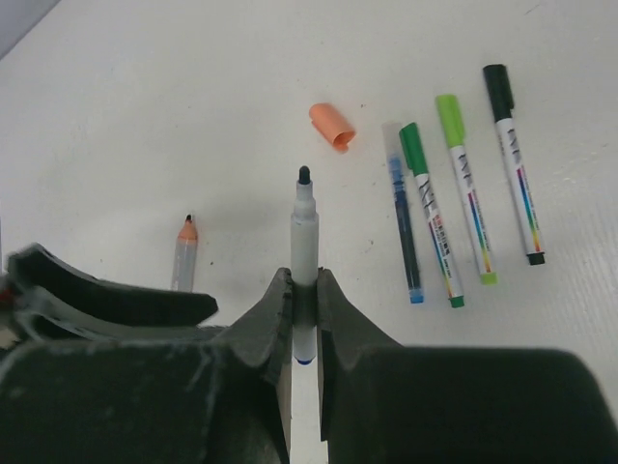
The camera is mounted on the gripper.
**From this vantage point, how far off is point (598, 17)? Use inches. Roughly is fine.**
about 9in

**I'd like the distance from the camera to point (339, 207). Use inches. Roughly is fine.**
about 13in

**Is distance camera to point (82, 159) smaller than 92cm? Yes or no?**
yes

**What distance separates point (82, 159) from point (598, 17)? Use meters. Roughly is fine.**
about 0.59m

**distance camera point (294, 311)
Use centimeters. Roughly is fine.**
about 13cm

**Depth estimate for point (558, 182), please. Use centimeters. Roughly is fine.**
about 24cm

